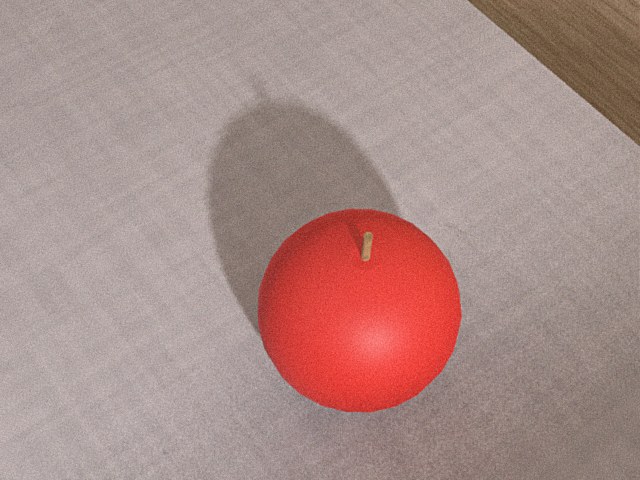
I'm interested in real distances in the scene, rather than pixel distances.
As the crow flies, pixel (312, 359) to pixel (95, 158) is 13.3 cm.
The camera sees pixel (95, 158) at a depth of 37.4 cm.
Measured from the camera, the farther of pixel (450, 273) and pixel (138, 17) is pixel (138, 17).
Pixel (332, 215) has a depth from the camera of 30.3 cm.
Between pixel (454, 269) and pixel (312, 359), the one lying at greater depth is pixel (454, 269).
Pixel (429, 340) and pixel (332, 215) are 4.6 cm apart.
